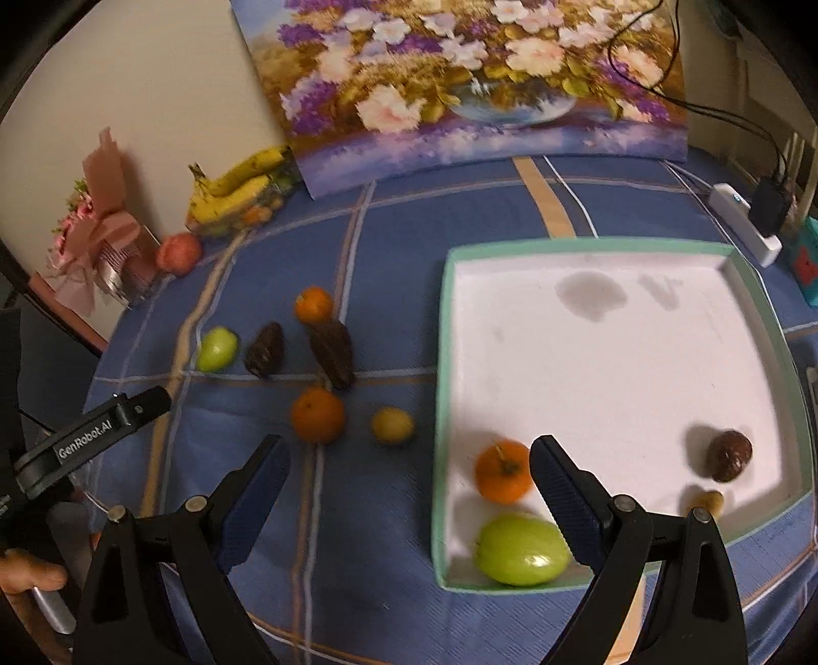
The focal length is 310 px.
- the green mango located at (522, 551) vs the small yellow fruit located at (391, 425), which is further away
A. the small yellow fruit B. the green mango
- A
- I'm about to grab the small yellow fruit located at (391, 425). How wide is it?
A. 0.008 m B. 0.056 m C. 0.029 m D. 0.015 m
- C
